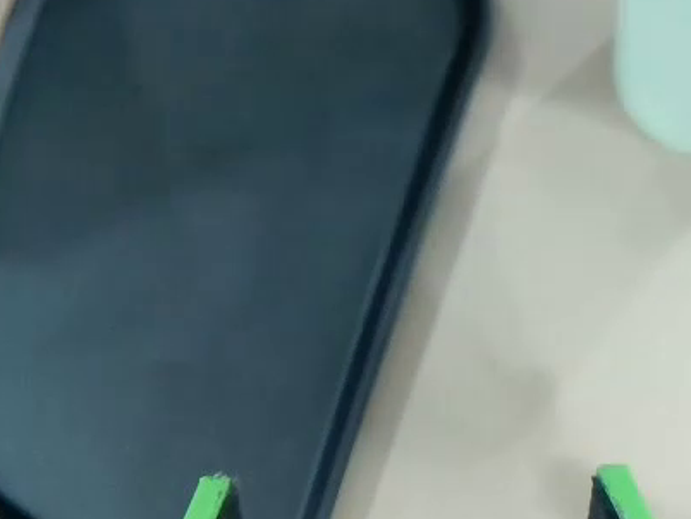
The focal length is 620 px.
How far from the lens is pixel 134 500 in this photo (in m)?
0.272

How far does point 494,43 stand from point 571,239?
84 millimetres

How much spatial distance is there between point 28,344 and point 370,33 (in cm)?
22.9

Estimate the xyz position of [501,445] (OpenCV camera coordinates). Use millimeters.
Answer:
(59, 71, 226)

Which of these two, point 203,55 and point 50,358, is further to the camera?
point 50,358

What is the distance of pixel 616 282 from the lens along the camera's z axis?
0.215 metres

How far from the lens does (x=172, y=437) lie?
0.875 feet

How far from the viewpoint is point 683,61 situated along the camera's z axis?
134 mm

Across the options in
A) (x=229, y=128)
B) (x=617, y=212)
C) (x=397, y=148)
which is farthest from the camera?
(x=229, y=128)

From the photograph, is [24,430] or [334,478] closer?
[334,478]

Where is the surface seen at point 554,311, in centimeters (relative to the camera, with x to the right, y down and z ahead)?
(7.8, 1.9, 22.2)

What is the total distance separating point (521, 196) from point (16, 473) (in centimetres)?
29.7

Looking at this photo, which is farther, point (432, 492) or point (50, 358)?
point (50, 358)

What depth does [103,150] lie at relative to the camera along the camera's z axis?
28.7 cm

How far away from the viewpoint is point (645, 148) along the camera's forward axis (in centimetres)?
21.4

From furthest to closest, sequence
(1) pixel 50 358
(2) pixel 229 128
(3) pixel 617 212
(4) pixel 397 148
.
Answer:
(1) pixel 50 358 → (2) pixel 229 128 → (4) pixel 397 148 → (3) pixel 617 212

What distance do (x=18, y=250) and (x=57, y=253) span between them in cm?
3.2

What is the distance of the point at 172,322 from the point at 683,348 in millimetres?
212

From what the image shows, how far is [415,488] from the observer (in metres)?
0.235

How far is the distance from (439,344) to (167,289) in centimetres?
12.2

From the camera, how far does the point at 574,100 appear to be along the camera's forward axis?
22.3cm

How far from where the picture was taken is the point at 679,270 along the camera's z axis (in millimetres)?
208

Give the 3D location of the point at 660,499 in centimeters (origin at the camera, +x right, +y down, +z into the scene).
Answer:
(12.0, 9.1, 20.5)
